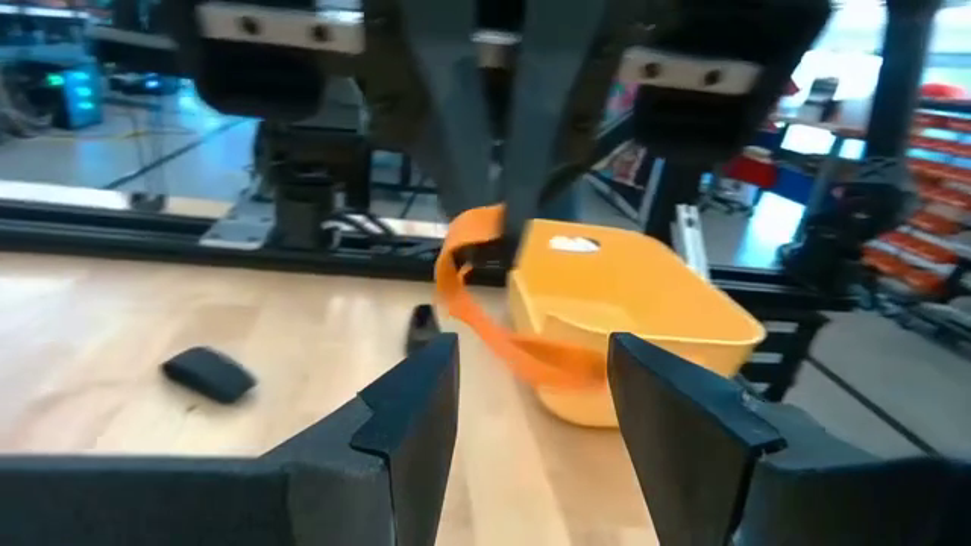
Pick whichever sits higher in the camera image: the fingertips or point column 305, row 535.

the fingertips

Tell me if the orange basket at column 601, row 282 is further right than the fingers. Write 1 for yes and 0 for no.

1

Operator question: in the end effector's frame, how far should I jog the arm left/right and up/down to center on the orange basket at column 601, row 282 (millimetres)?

right by 96 mm, down by 110 mm

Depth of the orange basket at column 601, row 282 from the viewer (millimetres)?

471 mm

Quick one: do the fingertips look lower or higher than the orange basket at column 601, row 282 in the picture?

lower

